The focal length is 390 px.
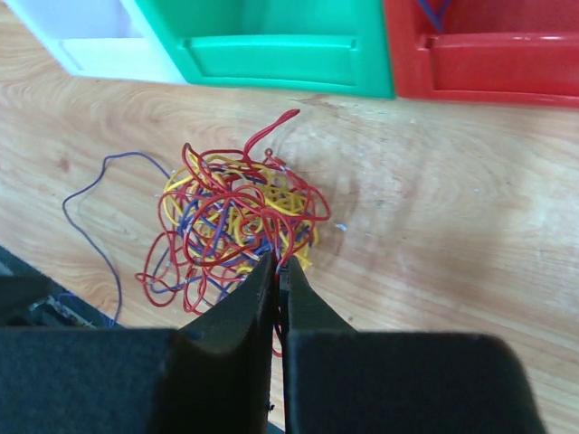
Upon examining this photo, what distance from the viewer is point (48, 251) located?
38.0 cm

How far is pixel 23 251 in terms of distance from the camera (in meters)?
0.409

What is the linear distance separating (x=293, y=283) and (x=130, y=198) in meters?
0.233

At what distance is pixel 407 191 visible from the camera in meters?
0.191

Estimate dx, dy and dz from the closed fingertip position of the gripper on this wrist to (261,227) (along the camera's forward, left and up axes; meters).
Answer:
(0.055, 0.012, 0.013)

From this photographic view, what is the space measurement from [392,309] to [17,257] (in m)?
0.406

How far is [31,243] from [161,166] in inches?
8.43

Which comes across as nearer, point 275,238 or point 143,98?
point 275,238

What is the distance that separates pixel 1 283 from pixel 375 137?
207 mm

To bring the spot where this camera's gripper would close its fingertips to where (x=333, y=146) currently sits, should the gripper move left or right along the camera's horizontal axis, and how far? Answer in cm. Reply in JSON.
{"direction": "right", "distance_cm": 2.7}

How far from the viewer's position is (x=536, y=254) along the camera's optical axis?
0.536ft

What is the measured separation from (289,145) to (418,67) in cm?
9.6

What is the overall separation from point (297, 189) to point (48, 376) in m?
0.190

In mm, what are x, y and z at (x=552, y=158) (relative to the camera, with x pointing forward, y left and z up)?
(157, -109, 24)

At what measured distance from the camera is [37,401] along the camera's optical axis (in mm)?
31

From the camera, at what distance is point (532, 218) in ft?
0.535

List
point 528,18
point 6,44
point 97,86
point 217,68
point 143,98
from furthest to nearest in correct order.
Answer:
point 6,44, point 97,86, point 143,98, point 217,68, point 528,18

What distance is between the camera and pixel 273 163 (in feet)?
0.746

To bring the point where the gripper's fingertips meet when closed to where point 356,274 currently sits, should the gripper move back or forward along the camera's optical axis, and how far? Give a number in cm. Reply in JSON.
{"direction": "forward", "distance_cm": 5.9}

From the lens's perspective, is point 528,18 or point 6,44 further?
point 6,44

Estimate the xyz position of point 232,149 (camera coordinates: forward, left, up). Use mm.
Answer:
(241, 35, 42)

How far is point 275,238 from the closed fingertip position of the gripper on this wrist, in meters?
0.052

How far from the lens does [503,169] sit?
0.167m

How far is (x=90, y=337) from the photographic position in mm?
34

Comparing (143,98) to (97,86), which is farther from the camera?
(97,86)

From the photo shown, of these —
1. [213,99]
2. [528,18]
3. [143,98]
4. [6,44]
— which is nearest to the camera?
[528,18]

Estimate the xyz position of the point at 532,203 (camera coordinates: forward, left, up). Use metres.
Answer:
(0.163, -0.104, 0.006)
